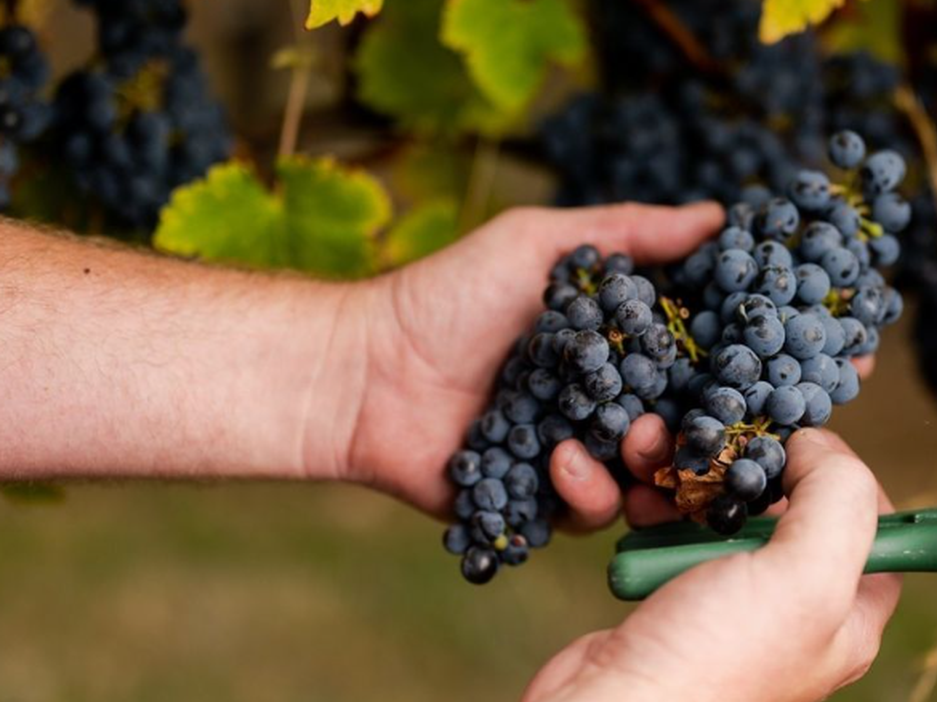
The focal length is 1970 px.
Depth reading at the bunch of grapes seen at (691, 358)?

63.0 centimeters.

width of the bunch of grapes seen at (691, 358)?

10.1 centimeters.

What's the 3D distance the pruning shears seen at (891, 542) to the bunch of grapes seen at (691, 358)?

9.0 centimeters.

